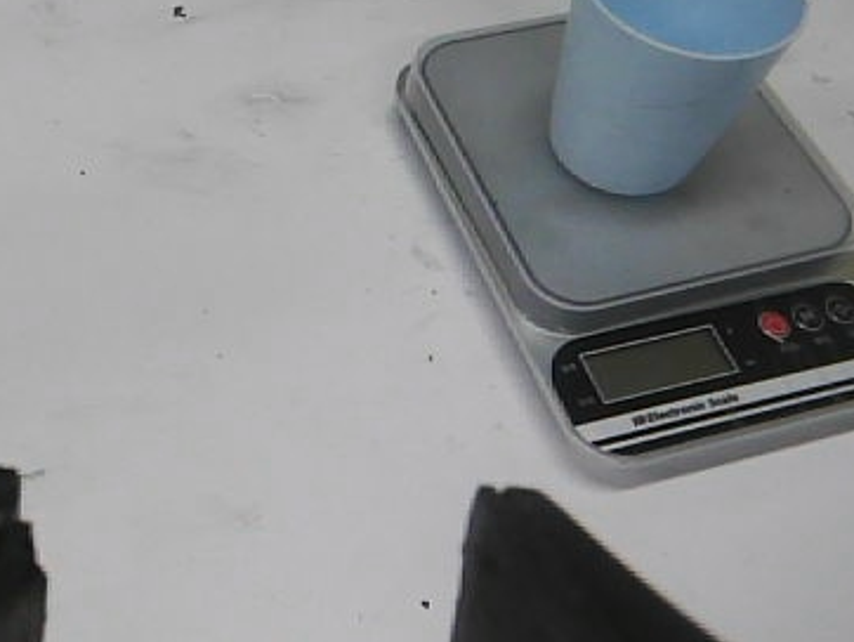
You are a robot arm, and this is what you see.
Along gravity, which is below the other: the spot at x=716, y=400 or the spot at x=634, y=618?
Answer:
spot at x=716, y=400
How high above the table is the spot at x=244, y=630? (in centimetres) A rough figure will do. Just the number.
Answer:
0
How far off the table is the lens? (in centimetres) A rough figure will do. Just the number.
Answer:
36
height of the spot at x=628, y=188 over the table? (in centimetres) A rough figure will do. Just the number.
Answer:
5
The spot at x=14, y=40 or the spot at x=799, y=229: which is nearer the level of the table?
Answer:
spot at x=14, y=40
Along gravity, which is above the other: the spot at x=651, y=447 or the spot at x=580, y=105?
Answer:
spot at x=580, y=105
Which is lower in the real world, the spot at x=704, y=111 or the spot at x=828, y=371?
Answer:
spot at x=828, y=371
